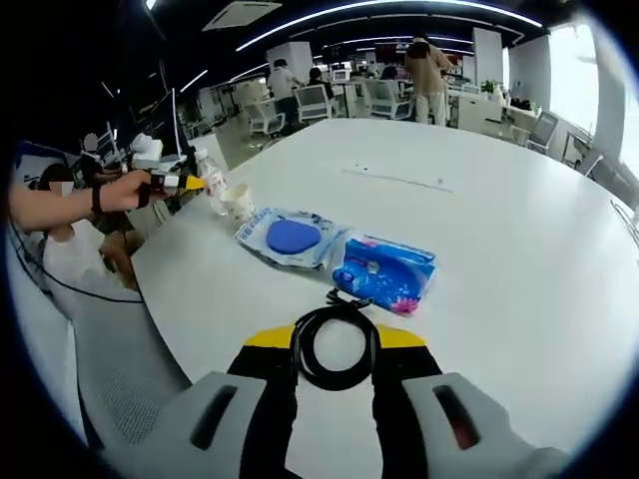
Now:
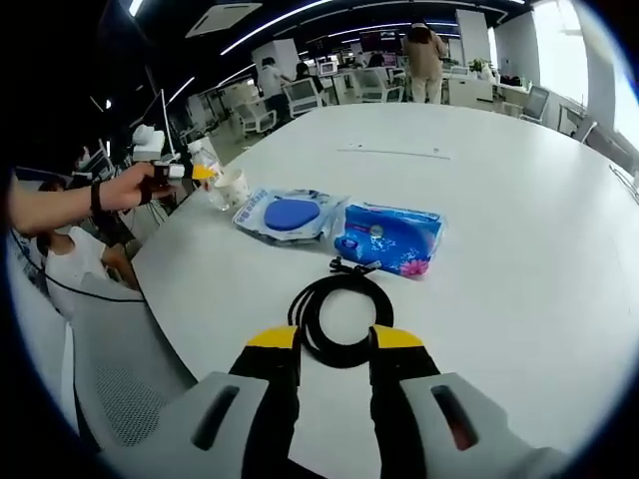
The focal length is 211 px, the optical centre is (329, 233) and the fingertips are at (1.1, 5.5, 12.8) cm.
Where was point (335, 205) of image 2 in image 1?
[336, 234]
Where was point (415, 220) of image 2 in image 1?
[410, 259]
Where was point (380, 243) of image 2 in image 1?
[376, 279]
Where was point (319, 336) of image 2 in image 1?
[313, 363]
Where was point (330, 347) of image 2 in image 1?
[324, 373]
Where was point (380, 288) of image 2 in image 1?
[372, 324]
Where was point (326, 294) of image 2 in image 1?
[321, 324]
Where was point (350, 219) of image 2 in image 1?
[350, 252]
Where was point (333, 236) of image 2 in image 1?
[332, 267]
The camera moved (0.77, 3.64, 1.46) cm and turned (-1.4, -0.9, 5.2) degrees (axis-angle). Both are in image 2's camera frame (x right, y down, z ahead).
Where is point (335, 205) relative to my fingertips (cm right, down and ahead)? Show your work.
Same point in image 1: (336, 234)
Lens distortion: small
Corrected for the turn = (336, 234) rotated by (1.4, 0.9, -5.2) degrees = (339, 228)
Disparity in y = 228 - 205 = 23 px
Pixels from centre = 228 - 233 = -5 px
Depth = (focal length * move down - pixels from centre * move ahead) / disparity = (211 * 3.64 - (-5) * 1.46) / 23 = (768.04 - (-7.3)) / 23 = 775.34 / 23 = 33.7 cm
Right of the camera: about 1.1 cm
Down from the camera: about -4.6 cm
Offset = (right, down, depth) - fingertips = (1.1, -4.6, 33.7) - (1.1, 5.5, 12.8) = (0.0, -10.1, 20.9) cm
Between the fingers? no
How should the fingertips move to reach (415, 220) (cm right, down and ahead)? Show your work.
Same point in image 1: (410, 259)
Lens distortion: too large to triangulate
Estimated depth: about 25.2 cm
Right of the camera: about 11.0 cm
Down from the camera: about -1.8 cm
Offset = (right, down, depth) - fingertips = (11.0, -1.8, 25.2) - (1.1, 5.5, 12.8) = (9.9, -7.3, 12.4) cm
Between the fingers? no
